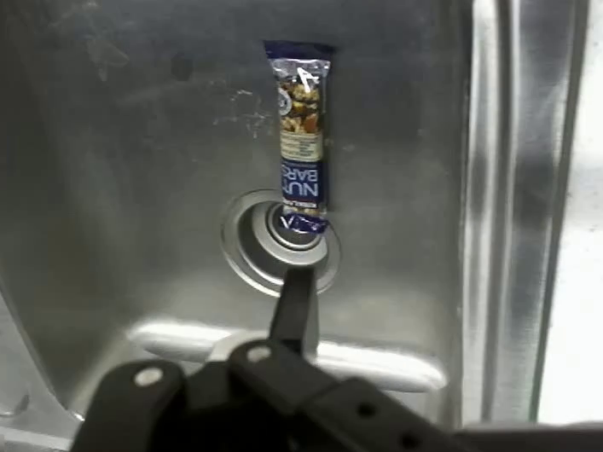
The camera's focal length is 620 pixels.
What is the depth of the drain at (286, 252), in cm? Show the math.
Real size ~ 11.4 cm
Edges: (225, 214), (331, 281)
Apparent size = sqrt((331 - 225)**2 + (281 - 214)**2) = 125 px
Distance = focal length * real size / apparent size = 620 * 11.4 / 125 = 56.5 cm
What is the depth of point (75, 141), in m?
0.537
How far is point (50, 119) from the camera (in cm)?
51.7
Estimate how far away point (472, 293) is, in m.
0.371
